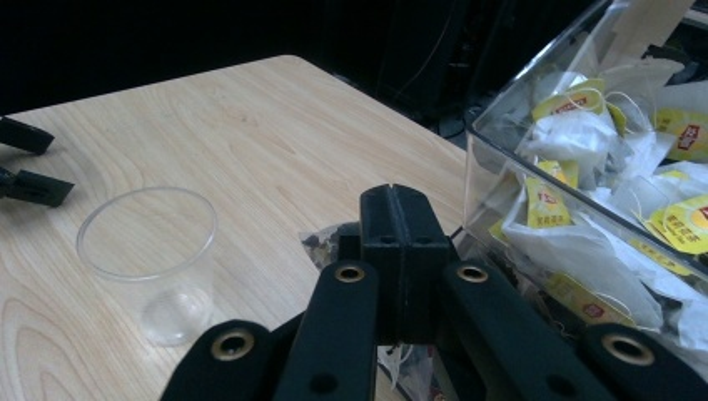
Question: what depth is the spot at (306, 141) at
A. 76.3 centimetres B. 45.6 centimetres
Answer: B. 45.6 centimetres

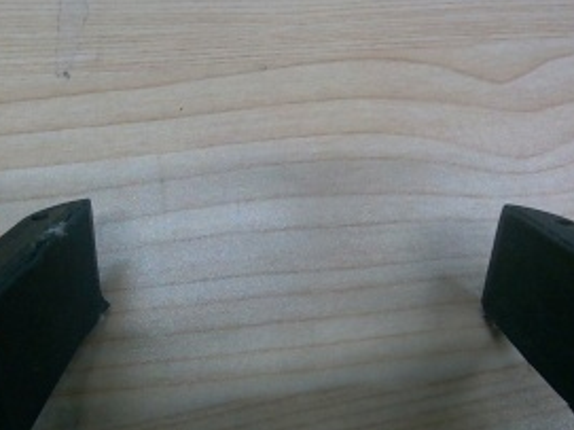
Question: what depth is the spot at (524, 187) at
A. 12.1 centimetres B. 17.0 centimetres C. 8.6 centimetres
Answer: A. 12.1 centimetres

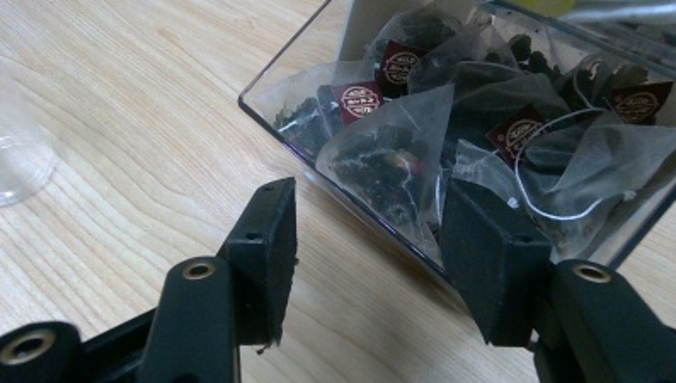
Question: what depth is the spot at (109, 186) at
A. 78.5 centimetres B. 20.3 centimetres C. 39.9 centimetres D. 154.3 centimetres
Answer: B. 20.3 centimetres

